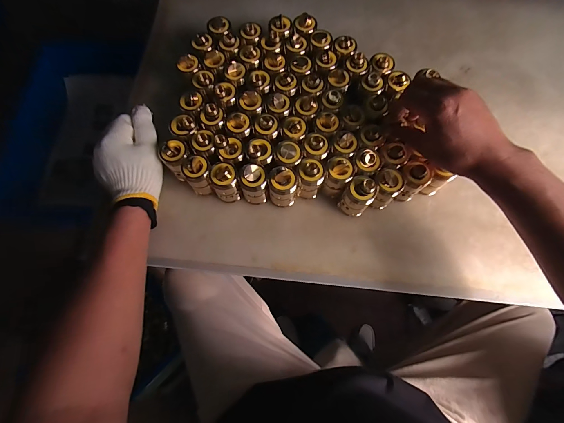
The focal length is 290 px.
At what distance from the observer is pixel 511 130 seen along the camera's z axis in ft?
1.54

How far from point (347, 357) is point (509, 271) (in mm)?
343

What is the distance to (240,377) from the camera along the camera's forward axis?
496 mm

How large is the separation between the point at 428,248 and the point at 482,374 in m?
0.26

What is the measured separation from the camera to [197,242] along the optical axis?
16.06 inches

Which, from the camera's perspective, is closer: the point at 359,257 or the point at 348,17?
the point at 359,257

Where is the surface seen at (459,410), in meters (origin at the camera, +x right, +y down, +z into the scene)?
(0.278, 0.312, 0.451)

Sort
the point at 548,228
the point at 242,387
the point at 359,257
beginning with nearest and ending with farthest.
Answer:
the point at 548,228
the point at 359,257
the point at 242,387

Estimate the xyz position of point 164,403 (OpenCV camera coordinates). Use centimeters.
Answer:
(-35.0, 57.3, 85.7)

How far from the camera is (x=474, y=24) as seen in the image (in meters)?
0.52

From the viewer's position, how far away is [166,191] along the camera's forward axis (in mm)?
424

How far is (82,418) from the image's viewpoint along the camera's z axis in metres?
0.22

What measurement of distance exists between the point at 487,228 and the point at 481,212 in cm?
2.6

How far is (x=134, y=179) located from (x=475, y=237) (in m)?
0.48

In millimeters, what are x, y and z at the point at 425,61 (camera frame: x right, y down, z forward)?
(249, -260, 498)

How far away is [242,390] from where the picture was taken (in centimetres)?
49.0

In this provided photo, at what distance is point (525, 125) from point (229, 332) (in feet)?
2.00

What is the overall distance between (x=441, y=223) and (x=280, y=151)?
0.26 metres

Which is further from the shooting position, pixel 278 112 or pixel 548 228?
pixel 278 112

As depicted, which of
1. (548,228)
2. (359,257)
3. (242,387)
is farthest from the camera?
(242,387)

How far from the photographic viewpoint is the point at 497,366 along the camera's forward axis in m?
0.48

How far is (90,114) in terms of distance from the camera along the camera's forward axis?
2.664ft

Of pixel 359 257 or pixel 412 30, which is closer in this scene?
pixel 359 257
